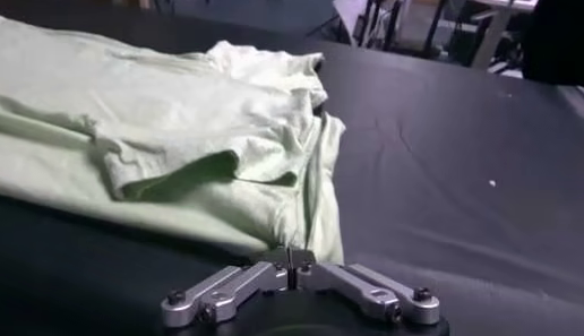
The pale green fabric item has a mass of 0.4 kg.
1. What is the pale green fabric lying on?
A dark, flat surface
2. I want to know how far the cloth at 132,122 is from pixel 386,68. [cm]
About 40.8 cm
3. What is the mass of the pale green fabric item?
The pale green fabric item has a mass of 0.4 kg.
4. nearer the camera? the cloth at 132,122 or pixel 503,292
Pixel 503,292
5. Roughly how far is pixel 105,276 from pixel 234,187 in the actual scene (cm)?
About 9.9 cm
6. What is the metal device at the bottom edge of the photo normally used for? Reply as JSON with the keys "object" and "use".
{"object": "gripper", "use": "grasping and holding things"}
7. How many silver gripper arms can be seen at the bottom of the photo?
There are two silver gripper arms.
